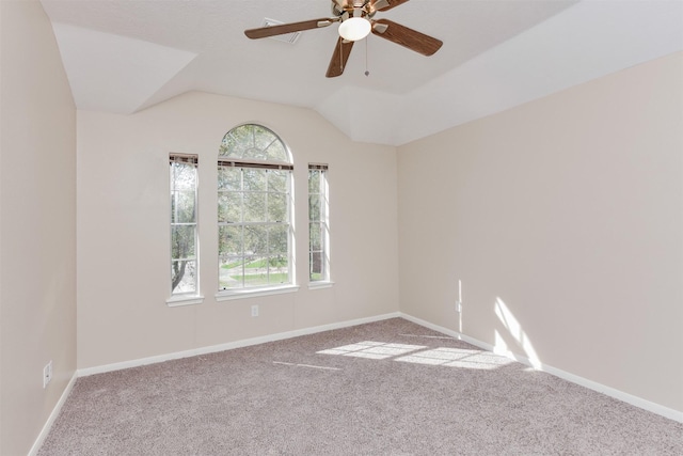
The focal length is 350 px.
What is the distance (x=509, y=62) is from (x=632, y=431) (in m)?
2.78

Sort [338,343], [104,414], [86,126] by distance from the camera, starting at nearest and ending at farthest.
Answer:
[104,414]
[86,126]
[338,343]

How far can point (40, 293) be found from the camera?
2061mm

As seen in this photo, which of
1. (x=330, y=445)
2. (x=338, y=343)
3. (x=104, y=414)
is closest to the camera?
(x=330, y=445)

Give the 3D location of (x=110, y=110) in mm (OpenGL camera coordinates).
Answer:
(-2079, 1056, -3115)

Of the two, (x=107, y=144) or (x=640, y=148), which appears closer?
(x=640, y=148)

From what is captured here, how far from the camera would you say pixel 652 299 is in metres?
2.35

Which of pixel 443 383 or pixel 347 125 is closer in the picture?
pixel 443 383

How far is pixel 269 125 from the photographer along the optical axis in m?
3.99

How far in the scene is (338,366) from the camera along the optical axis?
3178 mm

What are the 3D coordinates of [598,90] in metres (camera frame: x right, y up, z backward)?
(1.94, 1.04, -2.61)

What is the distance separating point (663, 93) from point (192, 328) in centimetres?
427

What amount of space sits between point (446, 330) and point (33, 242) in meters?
3.79

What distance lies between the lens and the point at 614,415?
2.31m

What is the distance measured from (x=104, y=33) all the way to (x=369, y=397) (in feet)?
10.8

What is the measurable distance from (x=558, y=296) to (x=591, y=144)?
1234 mm

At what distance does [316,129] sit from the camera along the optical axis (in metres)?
4.27

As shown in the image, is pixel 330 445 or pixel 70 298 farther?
pixel 70 298

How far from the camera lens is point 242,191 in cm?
390

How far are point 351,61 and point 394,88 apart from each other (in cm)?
81

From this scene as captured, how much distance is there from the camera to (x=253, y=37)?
184 cm

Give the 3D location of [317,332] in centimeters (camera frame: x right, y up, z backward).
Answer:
(-29, -126, -416)

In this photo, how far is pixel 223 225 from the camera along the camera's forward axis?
378 cm
